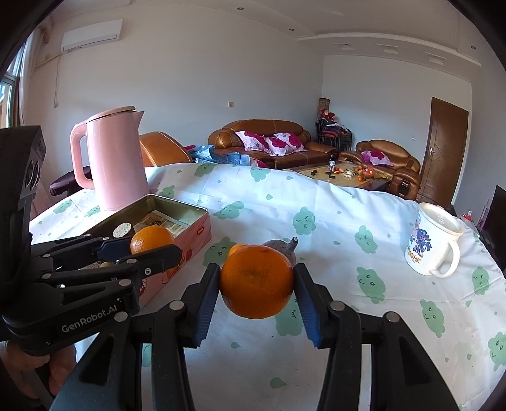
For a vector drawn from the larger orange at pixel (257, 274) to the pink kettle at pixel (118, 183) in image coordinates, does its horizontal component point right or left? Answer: Left.
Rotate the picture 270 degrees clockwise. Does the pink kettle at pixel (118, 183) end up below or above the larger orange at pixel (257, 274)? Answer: Below.
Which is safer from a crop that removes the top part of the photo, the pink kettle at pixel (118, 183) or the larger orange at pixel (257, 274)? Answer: The larger orange.
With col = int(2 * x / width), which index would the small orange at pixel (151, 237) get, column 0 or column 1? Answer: Column 0.
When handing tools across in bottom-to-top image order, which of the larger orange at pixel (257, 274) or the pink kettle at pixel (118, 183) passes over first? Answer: The larger orange.
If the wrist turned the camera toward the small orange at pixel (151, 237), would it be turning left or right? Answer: Left.
